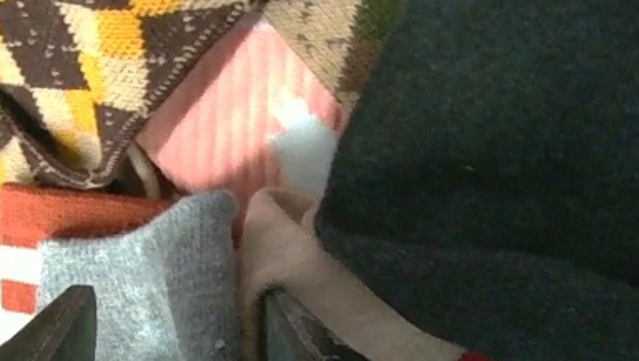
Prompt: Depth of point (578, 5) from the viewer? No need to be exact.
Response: Around 12cm

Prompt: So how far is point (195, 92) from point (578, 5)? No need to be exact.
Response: Around 9cm

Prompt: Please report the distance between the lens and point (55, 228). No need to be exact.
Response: Around 18cm

